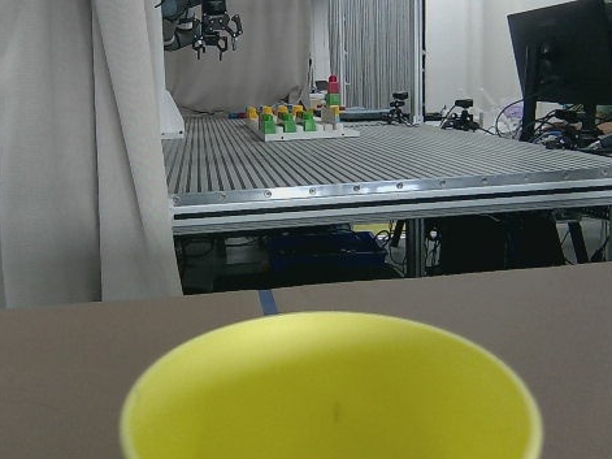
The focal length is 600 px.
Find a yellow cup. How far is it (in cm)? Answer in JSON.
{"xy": [320, 394], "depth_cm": 15.0}
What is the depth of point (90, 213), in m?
0.983
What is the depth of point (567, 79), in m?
1.860
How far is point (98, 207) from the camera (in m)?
0.983
